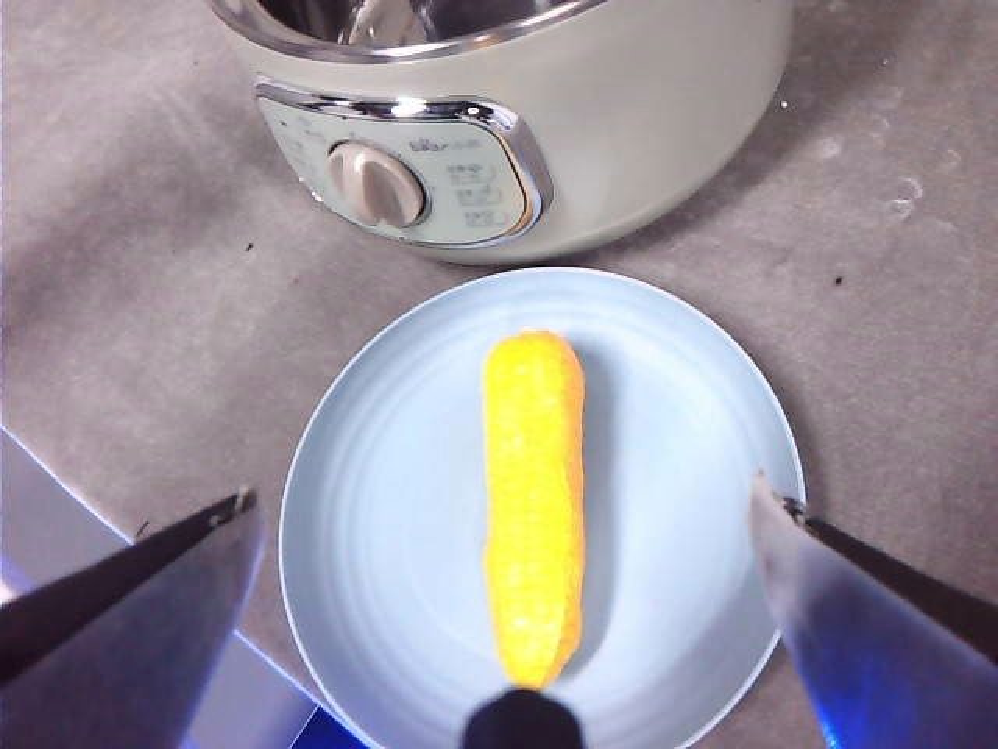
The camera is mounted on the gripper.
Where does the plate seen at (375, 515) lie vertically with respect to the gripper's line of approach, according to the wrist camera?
Down: 92 mm.
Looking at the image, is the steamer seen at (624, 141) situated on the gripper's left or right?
Right.
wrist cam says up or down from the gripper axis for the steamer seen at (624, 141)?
Up.
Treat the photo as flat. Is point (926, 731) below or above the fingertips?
Below.
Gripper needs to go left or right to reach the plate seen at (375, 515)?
Left.
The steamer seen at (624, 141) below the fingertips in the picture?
No.
